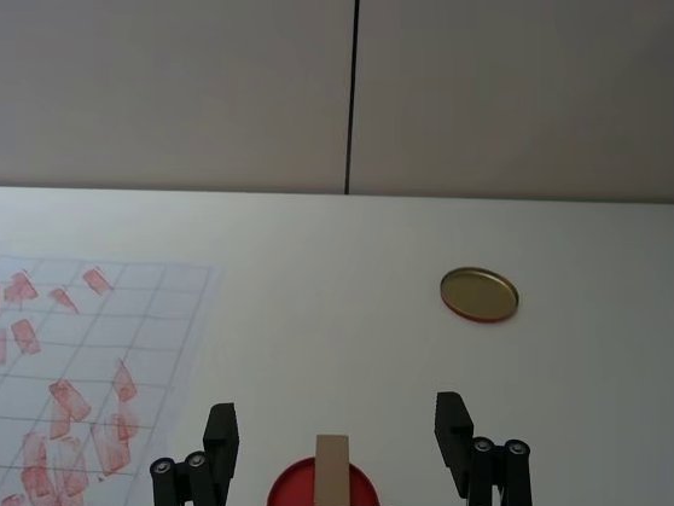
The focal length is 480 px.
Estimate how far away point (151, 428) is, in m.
0.311
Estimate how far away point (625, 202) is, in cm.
52.3
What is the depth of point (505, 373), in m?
0.351
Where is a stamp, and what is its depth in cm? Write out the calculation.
Location: (331, 464)
Edges: (315, 472), (349, 472)
Size in the image = 349 − 315 = 34 px
True size ≈ 1.8 cm
Distance = focal length × true size ÷ size in the image = 480 × 1.8 ÷ 34 = 25.4 cm
